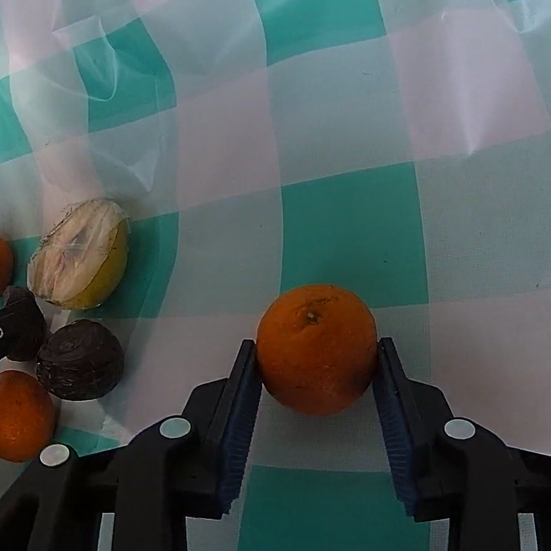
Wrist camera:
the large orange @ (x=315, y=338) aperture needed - 3 centimetres
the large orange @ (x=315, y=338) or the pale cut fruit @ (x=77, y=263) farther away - The pale cut fruit
